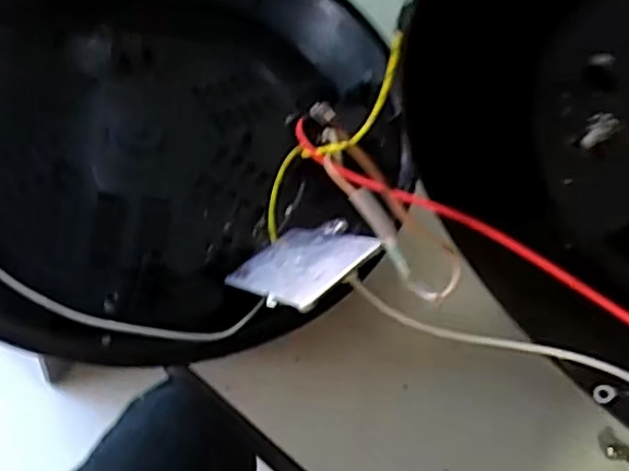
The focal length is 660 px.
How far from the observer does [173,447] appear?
0.525 m

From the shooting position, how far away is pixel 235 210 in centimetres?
31.2

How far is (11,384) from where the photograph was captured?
5.159 ft

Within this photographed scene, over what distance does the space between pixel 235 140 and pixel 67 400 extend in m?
1.539

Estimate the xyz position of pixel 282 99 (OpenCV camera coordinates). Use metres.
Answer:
(-0.018, -0.073, 0.353)

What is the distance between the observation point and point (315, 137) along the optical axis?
0.317 meters

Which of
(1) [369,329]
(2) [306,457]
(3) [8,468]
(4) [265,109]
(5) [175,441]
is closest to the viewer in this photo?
(2) [306,457]

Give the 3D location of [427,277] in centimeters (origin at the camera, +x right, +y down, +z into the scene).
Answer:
(5.0, 1.9, 31.4)

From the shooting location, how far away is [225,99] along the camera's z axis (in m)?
0.344

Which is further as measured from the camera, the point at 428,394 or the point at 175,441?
the point at 175,441

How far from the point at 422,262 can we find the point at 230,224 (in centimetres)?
8.9

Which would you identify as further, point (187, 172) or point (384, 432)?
point (187, 172)

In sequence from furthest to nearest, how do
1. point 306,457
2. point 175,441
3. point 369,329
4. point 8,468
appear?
point 8,468 > point 175,441 > point 369,329 > point 306,457

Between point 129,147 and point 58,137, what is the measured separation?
0.036 metres

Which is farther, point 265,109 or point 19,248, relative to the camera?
point 265,109

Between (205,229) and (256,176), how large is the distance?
41 millimetres

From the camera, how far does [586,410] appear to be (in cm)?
30.8

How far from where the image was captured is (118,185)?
30.6 centimetres

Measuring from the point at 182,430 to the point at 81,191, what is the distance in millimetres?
292

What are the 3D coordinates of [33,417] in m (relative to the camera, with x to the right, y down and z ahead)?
(-0.727, 0.472, 1.649)

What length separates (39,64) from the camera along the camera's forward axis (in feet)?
1.093

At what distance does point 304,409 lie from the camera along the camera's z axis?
0.912 feet

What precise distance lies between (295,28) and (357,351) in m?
0.190
